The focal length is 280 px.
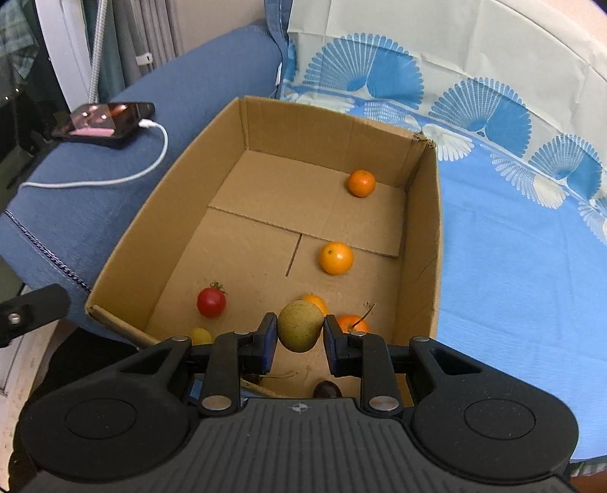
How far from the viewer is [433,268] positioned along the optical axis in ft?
0.759

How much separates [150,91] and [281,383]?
0.422m

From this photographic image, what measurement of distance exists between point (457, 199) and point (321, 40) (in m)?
0.432

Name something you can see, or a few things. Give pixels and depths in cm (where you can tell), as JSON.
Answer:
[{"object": "orange", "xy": [317, 302]}, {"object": "white cable", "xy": [115, 181]}, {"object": "open box", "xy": [421, 243], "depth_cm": 28.5}, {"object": "blue patterned cloth", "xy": [512, 247], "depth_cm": 39.1}, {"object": "small yellow fruit", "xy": [201, 336], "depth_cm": 26.2}, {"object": "dark rounded fruit", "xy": [326, 389], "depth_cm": 24.6}]

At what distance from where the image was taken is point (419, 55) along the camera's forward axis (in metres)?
0.451

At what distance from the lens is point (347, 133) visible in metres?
0.359

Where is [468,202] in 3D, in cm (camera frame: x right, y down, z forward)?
(29.9, -9.2, 43.7)

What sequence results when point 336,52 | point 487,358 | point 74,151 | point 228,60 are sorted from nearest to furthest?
point 74,151 → point 487,358 → point 228,60 → point 336,52

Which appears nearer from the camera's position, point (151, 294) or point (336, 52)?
point (151, 294)

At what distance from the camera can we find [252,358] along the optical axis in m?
0.092

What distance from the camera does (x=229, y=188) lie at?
38.7cm

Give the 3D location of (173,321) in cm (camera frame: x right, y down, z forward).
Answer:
(-14.1, 7.5, 28.7)

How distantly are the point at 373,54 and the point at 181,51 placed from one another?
2.306ft

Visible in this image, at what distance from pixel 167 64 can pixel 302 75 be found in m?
0.304

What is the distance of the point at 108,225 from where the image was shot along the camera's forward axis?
0.796 feet

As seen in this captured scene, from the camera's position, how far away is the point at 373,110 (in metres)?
0.563

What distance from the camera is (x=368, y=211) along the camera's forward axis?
0.380 m

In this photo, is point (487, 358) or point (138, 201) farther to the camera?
point (487, 358)
